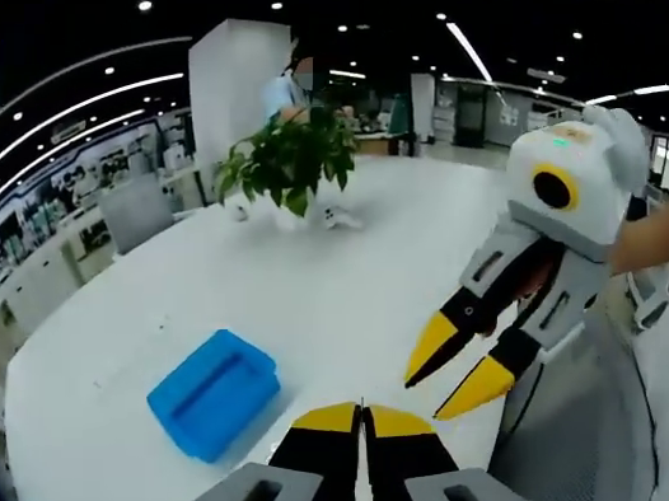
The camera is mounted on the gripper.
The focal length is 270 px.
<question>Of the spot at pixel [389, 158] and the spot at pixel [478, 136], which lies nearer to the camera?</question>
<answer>the spot at pixel [389, 158]</answer>
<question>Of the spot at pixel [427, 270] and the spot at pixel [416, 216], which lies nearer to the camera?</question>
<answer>the spot at pixel [427, 270]</answer>
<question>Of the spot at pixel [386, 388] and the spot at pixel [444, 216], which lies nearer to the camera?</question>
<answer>the spot at pixel [386, 388]</answer>
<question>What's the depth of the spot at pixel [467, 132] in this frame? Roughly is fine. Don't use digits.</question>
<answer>five hundred forty centimetres</answer>
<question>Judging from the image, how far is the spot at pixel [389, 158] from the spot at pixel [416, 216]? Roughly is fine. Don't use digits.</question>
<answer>ninety-six centimetres</answer>
